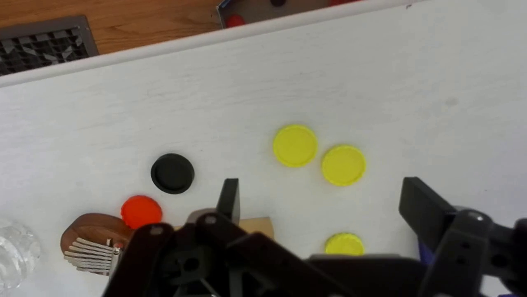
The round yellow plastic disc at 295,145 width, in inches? 1.2in.
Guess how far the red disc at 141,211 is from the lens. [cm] 24.2cm.
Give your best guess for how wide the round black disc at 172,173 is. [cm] 3.1cm.
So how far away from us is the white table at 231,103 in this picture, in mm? 207mm.
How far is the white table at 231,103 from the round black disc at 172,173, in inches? 2.8in.
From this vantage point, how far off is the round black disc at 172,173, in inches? 9.0in.
